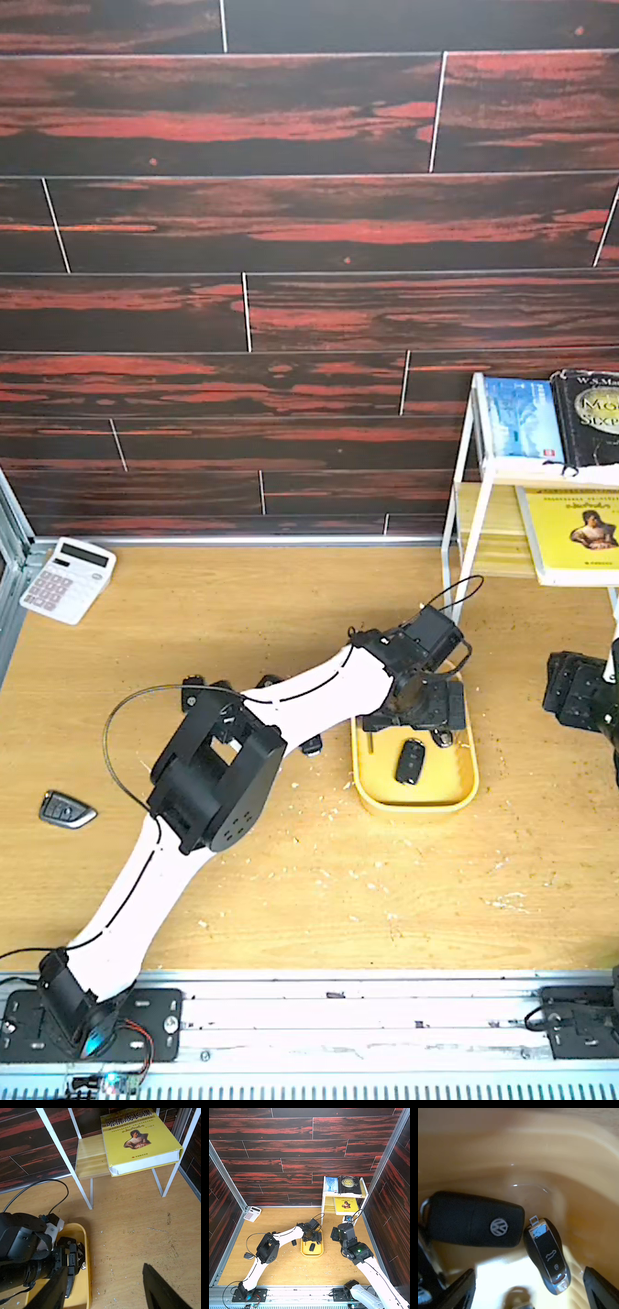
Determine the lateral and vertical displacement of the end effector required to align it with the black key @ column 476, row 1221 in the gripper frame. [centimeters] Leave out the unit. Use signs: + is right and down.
[-3.7, -4.5]

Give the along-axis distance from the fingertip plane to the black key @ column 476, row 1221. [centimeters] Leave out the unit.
0.6

